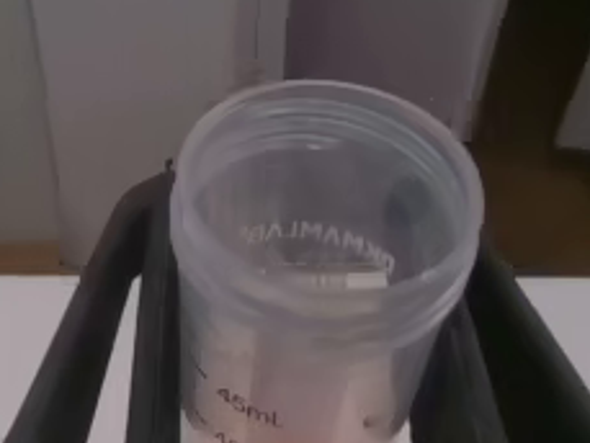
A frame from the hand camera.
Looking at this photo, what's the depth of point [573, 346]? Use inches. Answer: 15.7 in
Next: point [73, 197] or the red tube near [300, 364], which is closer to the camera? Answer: the red tube near [300, 364]
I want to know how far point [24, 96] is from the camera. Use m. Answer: 1.176 m
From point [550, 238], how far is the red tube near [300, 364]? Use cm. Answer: 143.3 cm
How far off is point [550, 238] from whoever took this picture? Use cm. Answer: 146.2 cm
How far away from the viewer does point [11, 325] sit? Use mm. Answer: 374 mm
